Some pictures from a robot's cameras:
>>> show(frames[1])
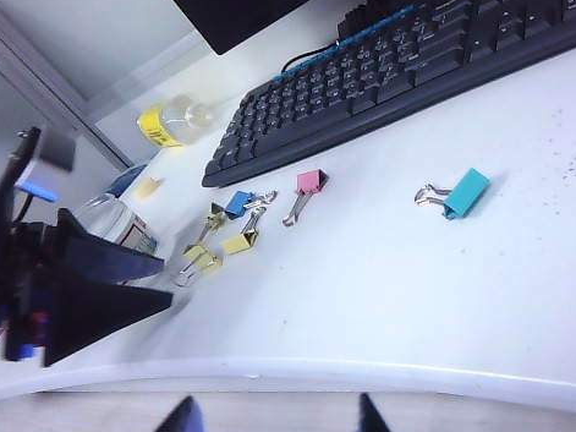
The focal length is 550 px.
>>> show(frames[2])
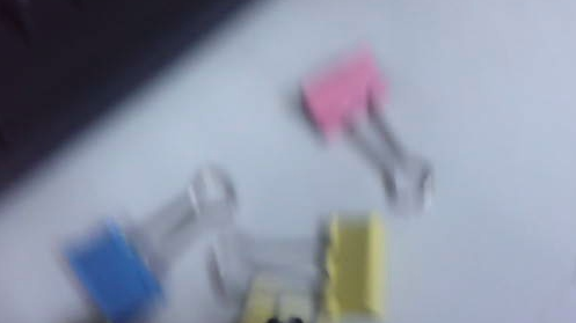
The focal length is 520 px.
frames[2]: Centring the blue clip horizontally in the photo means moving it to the right.
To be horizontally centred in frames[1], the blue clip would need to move left.
